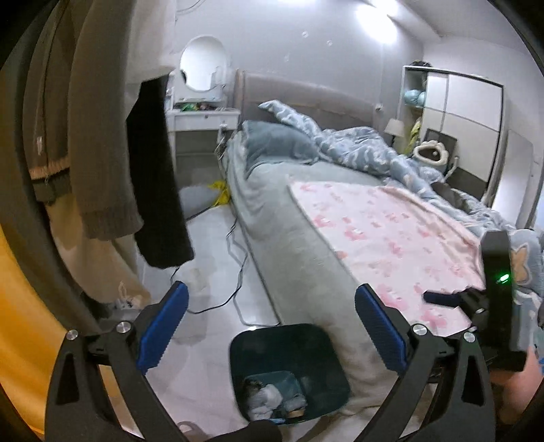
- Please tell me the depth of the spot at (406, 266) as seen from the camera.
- Roughly 0.378 m.
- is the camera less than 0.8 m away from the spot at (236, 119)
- no
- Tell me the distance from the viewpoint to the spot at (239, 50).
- Close to 1.336 m.
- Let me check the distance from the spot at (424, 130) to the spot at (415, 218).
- 2.165 m
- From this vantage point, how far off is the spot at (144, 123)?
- It's 0.350 m away.
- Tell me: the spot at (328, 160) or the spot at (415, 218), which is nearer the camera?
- The spot at (415, 218) sits closer.
